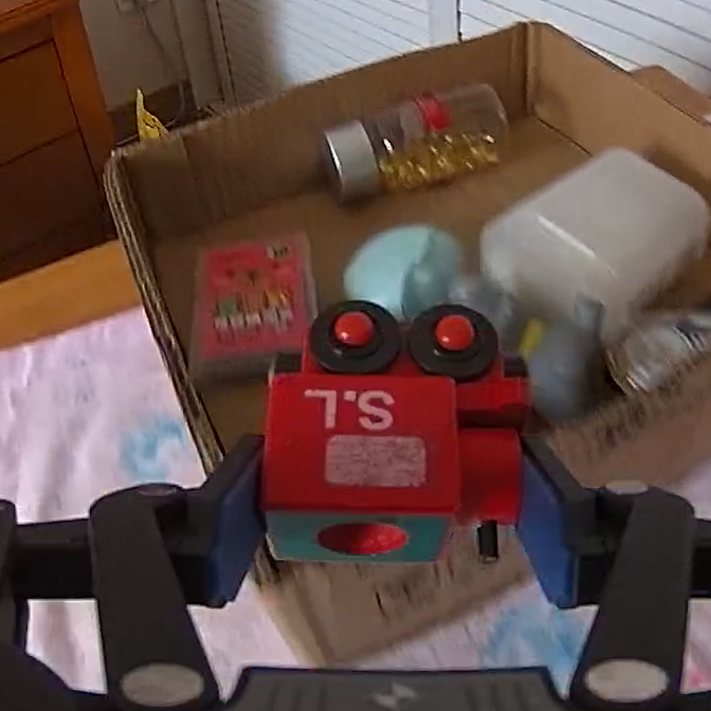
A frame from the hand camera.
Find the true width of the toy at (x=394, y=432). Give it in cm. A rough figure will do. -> 5
